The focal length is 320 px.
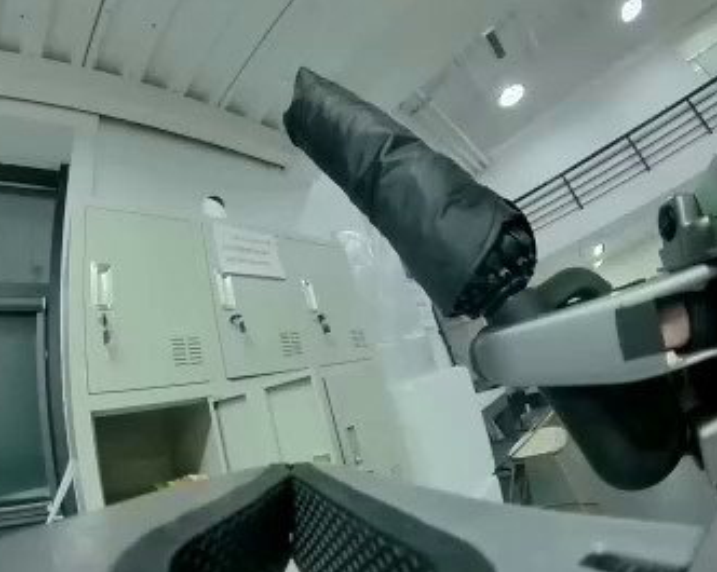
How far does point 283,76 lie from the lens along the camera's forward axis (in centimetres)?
162.2

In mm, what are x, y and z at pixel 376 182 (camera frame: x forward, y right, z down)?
(198, 12, -63)

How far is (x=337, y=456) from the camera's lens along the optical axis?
51.7cm

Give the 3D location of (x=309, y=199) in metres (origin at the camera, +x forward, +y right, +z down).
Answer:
(2.106, -0.307, -0.573)

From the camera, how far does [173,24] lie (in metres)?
1.108

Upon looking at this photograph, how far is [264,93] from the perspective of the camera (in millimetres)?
1672

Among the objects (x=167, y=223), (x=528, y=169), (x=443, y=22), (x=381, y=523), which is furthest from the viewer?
(x=528, y=169)

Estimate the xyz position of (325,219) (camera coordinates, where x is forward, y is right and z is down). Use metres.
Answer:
(2.141, -0.213, -0.445)

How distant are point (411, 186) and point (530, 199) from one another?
25.298ft

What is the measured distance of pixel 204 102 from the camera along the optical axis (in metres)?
1.558

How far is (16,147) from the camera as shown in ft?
2.985

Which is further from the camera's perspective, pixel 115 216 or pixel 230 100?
pixel 230 100

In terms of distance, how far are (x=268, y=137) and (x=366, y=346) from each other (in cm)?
146.8

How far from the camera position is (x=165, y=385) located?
0.551 meters

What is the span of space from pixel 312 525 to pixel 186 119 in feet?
5.998

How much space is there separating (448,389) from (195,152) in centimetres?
166.3

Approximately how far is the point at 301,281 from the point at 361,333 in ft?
0.915

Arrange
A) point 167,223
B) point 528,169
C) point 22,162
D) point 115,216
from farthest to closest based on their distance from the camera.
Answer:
point 528,169, point 22,162, point 167,223, point 115,216

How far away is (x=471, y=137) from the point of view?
656.7cm

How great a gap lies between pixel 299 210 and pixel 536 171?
21.173ft

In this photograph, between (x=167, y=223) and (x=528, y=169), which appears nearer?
(x=167, y=223)

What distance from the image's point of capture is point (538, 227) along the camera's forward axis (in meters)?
6.689

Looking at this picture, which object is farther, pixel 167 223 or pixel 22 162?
pixel 22 162
